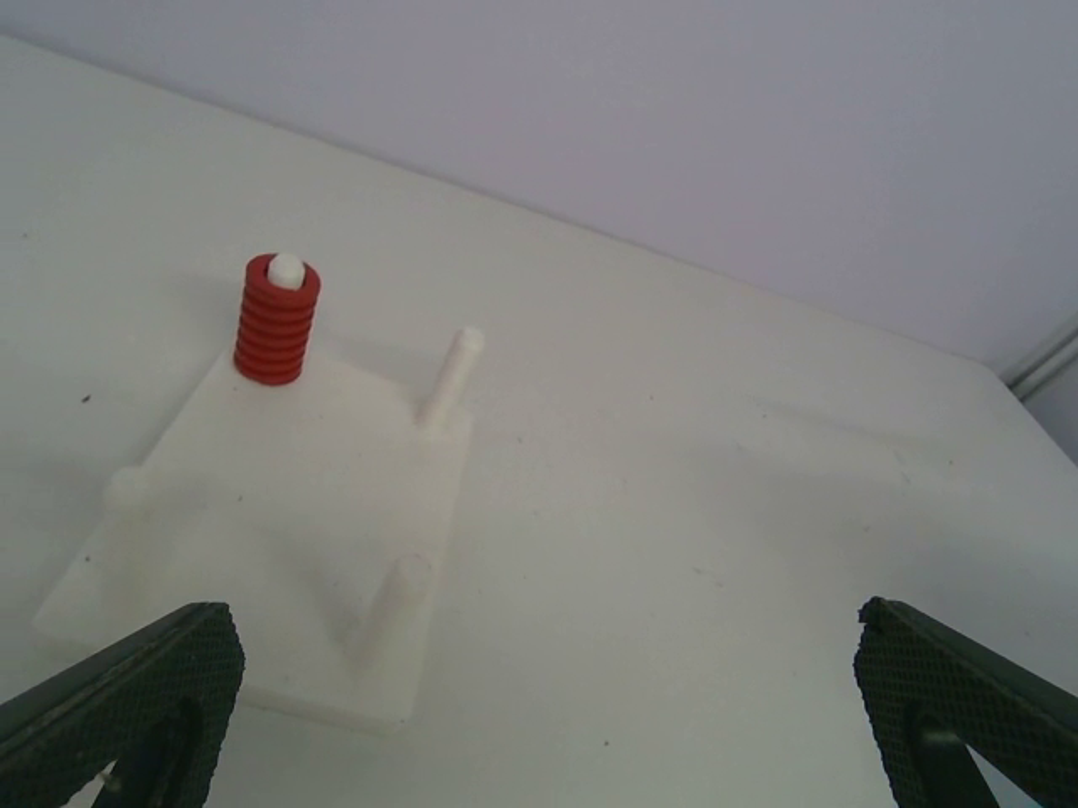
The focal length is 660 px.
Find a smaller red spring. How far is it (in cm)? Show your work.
Pixel: (277, 320)
Opposite edges: (241, 315), (311, 325)
Span in pixels = sqrt((311 - 241)^2 + (325 - 315)^2) = 71 px
Real span: about 2.8 cm
Depth = focal length * real span / span in pixels = 660 * 2.8 / 71 = 26.0 cm
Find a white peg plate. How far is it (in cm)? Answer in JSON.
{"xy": [288, 505], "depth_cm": 26.3}
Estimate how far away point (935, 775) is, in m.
0.079
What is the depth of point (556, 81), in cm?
48.9
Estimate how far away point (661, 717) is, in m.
0.277
